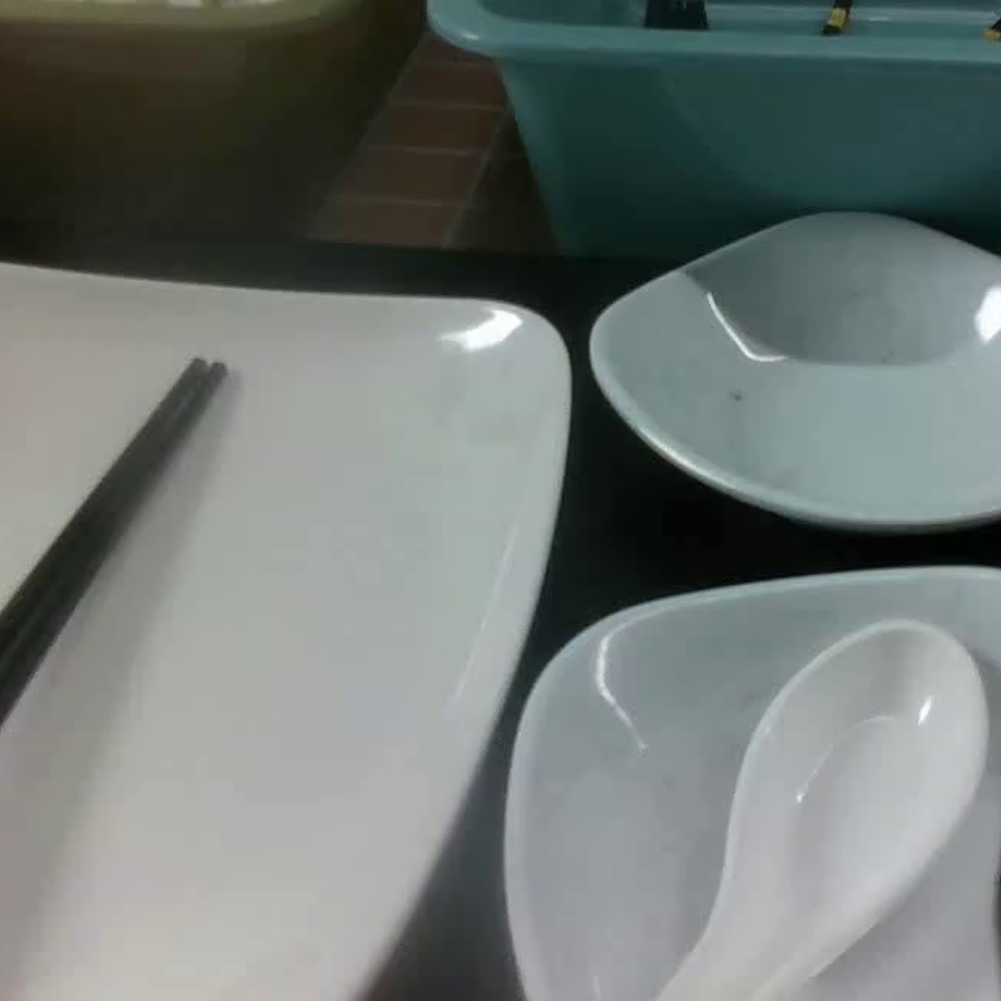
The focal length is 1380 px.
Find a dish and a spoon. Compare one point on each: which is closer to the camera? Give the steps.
Dish: at (855, 369), depth ≈ 39.5 cm
Spoon: at (868, 743), depth ≈ 28.7 cm
Depths: 28.7 < 39.5
Closer to the camera: spoon
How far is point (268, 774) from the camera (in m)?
0.280
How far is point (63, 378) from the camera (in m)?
0.377
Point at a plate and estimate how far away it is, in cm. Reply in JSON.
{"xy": [657, 685], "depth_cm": 28.7}
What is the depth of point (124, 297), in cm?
39.6
